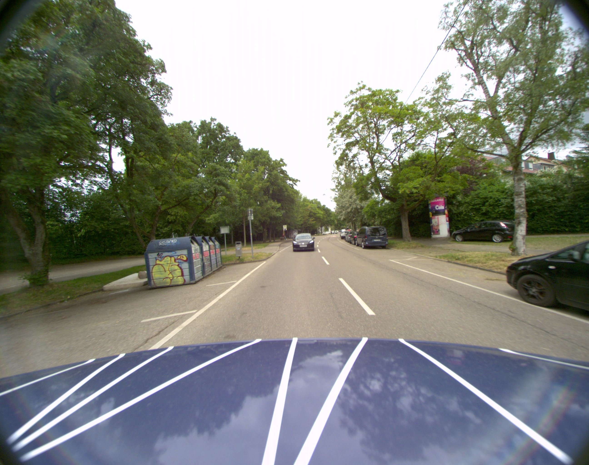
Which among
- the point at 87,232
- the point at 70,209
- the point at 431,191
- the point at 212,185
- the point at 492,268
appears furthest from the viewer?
the point at 87,232

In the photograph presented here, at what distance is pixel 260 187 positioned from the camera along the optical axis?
22.2m

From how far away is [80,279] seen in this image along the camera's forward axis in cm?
1028

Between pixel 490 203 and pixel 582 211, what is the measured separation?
461 centimetres

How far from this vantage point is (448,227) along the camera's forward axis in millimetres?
18299

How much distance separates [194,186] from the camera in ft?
40.5

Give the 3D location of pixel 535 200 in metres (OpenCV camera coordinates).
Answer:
(17.20, -2.49, 14.84)

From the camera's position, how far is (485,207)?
58.8ft

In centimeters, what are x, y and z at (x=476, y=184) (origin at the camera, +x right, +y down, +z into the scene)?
(1674, -462, 1916)

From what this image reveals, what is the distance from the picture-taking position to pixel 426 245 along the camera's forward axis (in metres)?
17.4

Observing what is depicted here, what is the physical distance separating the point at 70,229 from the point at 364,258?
26018mm

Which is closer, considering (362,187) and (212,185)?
(212,185)

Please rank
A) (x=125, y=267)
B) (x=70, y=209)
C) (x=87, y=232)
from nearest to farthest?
(x=125, y=267) → (x=70, y=209) → (x=87, y=232)

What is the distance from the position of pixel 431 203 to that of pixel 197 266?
19980mm

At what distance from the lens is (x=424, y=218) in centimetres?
2174

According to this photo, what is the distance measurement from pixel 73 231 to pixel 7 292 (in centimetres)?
1353

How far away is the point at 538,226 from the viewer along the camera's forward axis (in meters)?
15.5

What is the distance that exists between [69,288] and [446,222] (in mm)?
24255

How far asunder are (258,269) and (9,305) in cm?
770

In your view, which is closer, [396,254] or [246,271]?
[246,271]

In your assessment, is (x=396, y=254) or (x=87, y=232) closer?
(x=396, y=254)

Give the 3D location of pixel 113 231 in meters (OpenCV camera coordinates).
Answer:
(-19.60, -0.37, 22.31)

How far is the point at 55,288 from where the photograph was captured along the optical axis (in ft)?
24.7
